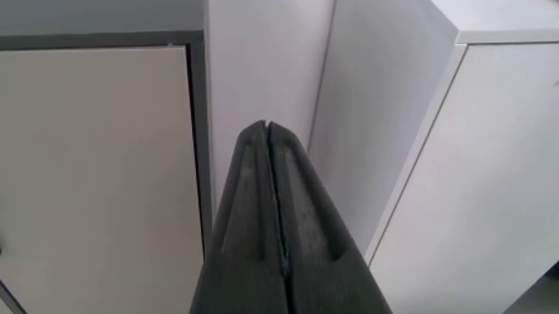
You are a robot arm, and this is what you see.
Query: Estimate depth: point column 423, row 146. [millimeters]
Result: 376 millimeters.
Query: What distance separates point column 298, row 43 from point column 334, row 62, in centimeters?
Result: 6.5 centimeters.
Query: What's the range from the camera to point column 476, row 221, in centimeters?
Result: 46.6 centimeters.
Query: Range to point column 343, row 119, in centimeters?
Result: 54.4 centimeters.
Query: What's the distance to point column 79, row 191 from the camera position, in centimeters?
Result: 37.5 centimeters.
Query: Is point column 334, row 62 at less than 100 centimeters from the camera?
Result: Yes.
